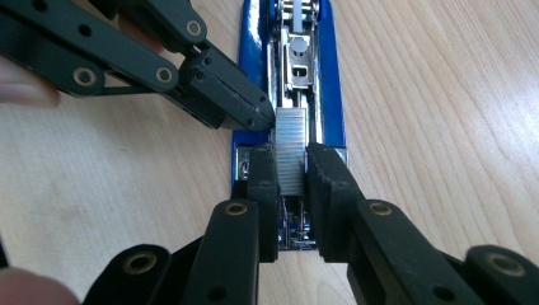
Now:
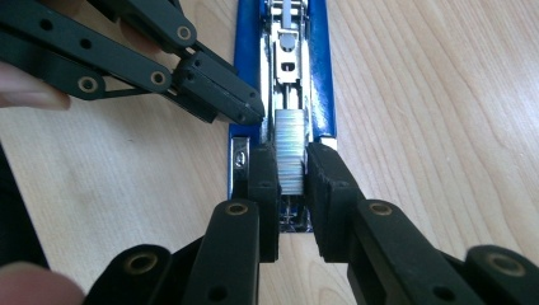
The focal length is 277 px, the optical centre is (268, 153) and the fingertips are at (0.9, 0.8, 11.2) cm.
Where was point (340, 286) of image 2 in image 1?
out of view
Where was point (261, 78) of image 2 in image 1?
[268, 84]
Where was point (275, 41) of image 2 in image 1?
[285, 45]
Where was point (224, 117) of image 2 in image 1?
[231, 122]
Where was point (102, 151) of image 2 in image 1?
[89, 161]
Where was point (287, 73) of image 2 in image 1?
[299, 78]
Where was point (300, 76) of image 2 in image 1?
[312, 82]
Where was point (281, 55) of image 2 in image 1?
[292, 59]
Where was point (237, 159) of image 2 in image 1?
[242, 170]
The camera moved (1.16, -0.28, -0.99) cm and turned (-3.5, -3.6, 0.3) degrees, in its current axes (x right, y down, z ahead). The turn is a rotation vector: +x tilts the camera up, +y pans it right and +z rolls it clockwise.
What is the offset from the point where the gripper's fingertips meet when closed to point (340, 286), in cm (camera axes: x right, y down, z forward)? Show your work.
Same point in image 1: out of view, so can't triangulate
Depth by eye: about 14.9 cm
Right of the camera = (x - centre x) * depth / focal length = (340 - 268) * 14.9 / 277 = 3.9 cm
Down from the camera = (y - centre y) * depth / focal length = (286 - 153) * 14.9 / 277 = 7.2 cm
Offset = (right, down, depth) - fingertips = (3.9, 7.2, 14.9) - (0.9, 0.8, 11.2) = (3.0, 6.4, 3.7) cm
Would the fingertips close on that exact spot? no
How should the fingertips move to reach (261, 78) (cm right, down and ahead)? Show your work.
Same point in image 1: (268, 84)
Lens distortion: small
Corrected for the turn = (268, 84) rotated by (3.5, 3.6, -0.3) degrees = (285, 66)
Shift in x = 285 - 261 = 24 px
Pixels from centre = 285 - 268 = 17 px
Depth = (focal length * move right - pixels from centre * move ahead) / shift = (277 * 1.16 - 17 * (-0.99)) / 24 = (321.32 - (-16.83)) / 24 = 338.15 / 24 = 14.1 cm
Right of the camera = (x - centre x) * depth / focal length = (261 - 268) * 14.1 / 277 = -0.4 cm
Down from the camera = (y - centre y) * depth / focal length = (78 - 153) * 14.1 / 277 = -3.8 cm
Offset = (right, down, depth) - fingertips = (-0.4, -3.8, 14.1) - (0.9, 0.8, 11.2) = (-1.3, -4.6, 2.9) cm
Would the fingertips close on that exact spot? no
